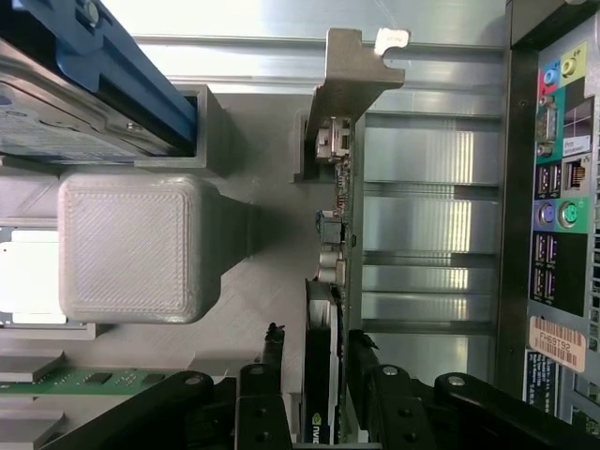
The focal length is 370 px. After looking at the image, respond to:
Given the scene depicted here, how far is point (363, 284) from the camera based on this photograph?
0.216 meters

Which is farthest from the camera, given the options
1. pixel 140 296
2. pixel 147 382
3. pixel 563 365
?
pixel 147 382

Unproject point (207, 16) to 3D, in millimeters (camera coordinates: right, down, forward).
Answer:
(-53, -123, 211)

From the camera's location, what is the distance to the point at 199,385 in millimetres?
96

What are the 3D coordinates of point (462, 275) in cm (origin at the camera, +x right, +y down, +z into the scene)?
(9.5, 2.7, 21.4)

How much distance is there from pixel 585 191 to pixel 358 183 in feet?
0.344

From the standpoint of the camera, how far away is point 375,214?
215mm

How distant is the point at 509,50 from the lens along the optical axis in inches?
7.68

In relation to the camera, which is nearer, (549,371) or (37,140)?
(37,140)

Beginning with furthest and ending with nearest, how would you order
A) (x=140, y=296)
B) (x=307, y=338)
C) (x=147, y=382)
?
(x=147, y=382)
(x=307, y=338)
(x=140, y=296)

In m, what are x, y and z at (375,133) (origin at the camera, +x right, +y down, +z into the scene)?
(0.044, -0.055, 0.213)

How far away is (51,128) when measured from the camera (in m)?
0.123

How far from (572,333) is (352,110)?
0.484 feet

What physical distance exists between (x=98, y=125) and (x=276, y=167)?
0.337 feet

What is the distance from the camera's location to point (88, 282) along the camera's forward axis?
0.067m

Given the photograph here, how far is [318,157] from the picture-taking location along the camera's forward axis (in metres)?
0.153

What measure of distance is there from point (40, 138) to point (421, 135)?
0.185 metres

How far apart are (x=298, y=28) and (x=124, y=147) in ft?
0.406

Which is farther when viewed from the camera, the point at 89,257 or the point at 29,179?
the point at 29,179

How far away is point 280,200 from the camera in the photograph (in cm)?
20.8

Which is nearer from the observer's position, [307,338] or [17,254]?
[307,338]

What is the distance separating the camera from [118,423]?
0.260 feet

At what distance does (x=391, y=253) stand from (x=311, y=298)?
0.094m
